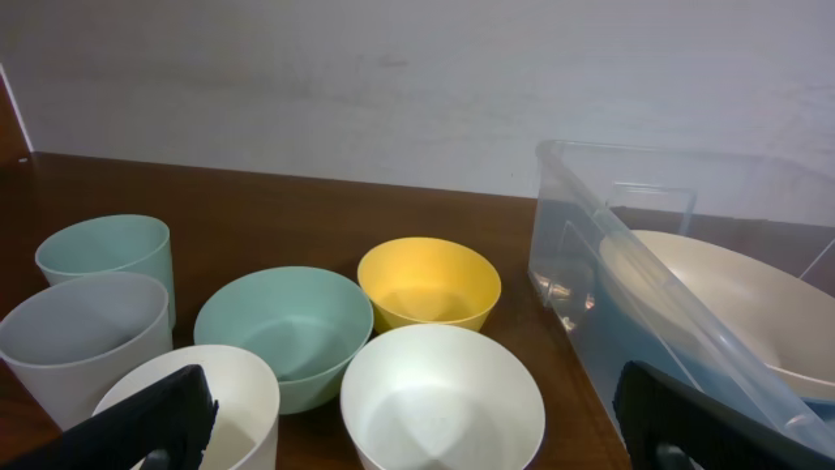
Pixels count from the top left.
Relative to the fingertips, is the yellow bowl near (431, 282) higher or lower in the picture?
The yellow bowl near (431, 282) is higher in the picture.
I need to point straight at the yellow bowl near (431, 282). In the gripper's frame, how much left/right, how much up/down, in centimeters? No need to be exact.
To line the gripper up with the yellow bowl near (431, 282) in its own frame, it should move 1 cm right and 15 cm down.
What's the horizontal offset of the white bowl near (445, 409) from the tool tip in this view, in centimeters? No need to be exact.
Seen from the wrist camera, the white bowl near (445, 409) is offset from the fingertips by 2 cm right.
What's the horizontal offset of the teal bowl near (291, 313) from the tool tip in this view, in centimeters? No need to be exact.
Seen from the wrist camera, the teal bowl near (291, 313) is offset from the fingertips by 10 cm left.
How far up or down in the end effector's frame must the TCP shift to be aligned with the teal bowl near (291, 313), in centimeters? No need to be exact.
For the arm to point straight at the teal bowl near (291, 313), its up/down shift in the end effector's frame is 14 cm down.
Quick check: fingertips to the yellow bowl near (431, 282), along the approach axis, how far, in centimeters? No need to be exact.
In the pointing direction, the distance still to close between the jaws and the yellow bowl near (431, 282) is 28 cm.
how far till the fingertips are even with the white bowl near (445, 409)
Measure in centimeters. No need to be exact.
Looking down the gripper's axis, the fingertips are behind the white bowl near (445, 409) by 14 cm.
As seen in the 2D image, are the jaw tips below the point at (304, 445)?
No.
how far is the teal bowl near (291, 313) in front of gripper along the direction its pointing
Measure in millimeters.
The approach-axis offset between the TCP and the teal bowl near (291, 313) is 214 mm.
